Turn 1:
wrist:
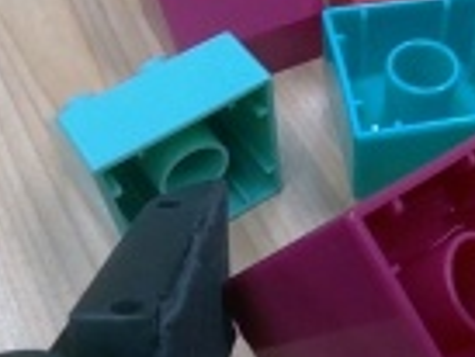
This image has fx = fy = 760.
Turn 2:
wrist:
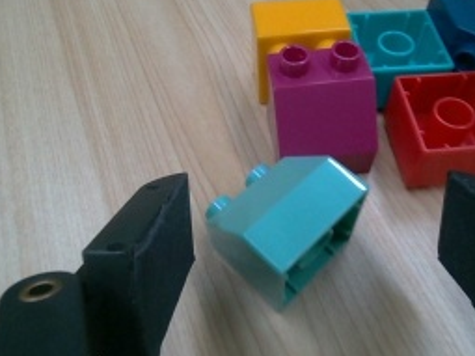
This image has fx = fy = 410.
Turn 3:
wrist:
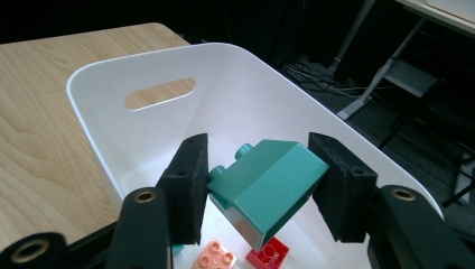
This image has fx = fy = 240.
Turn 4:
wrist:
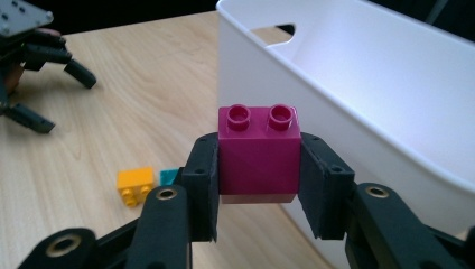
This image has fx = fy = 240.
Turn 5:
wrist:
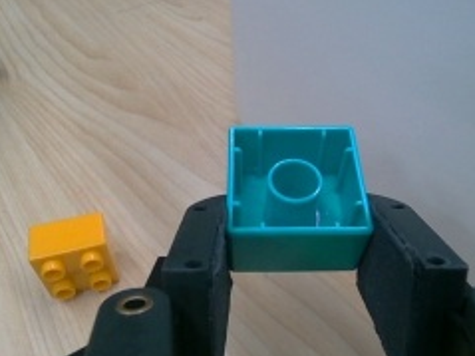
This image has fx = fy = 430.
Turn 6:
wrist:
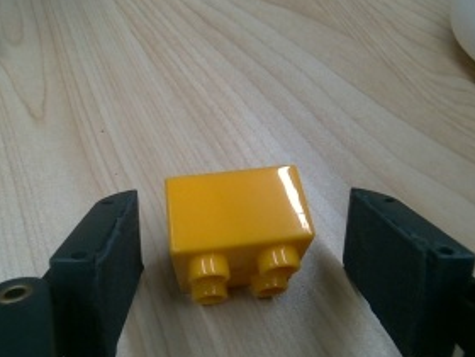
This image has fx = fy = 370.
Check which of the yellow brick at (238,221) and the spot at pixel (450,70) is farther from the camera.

The spot at pixel (450,70)

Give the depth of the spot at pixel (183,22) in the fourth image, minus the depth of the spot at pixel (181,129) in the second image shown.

39.3 cm

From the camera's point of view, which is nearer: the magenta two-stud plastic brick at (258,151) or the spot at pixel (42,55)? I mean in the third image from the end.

The magenta two-stud plastic brick at (258,151)

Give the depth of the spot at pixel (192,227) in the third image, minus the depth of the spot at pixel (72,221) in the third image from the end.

-14.9 cm

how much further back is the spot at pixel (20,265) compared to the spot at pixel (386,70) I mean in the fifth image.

7.7 cm

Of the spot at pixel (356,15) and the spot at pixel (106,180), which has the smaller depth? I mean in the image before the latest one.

The spot at pixel (356,15)

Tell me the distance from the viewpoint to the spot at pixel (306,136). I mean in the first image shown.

15.3 cm

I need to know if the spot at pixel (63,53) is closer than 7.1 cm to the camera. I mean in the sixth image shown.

No

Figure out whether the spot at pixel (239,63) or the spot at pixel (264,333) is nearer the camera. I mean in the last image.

The spot at pixel (264,333)

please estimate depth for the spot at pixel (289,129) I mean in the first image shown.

15.4 cm

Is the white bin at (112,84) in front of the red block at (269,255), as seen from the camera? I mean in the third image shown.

Yes

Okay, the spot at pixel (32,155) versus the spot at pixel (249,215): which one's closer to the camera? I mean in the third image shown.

The spot at pixel (249,215)

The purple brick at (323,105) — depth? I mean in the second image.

12.1 cm

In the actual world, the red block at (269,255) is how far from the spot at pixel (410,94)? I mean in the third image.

190.8 cm

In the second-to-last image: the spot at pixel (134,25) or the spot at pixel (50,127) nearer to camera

The spot at pixel (50,127)

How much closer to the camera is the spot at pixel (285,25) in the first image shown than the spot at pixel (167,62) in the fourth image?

26.8 cm

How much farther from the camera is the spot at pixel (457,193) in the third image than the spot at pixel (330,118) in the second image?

115.7 cm

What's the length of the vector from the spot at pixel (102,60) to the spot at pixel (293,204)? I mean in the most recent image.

11.1 cm

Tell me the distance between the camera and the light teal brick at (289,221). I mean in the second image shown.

9.4 cm

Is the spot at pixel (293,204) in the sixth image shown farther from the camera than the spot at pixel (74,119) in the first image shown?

No

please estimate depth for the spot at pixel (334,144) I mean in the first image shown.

15.1 cm

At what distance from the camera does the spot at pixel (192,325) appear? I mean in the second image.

11.4 cm

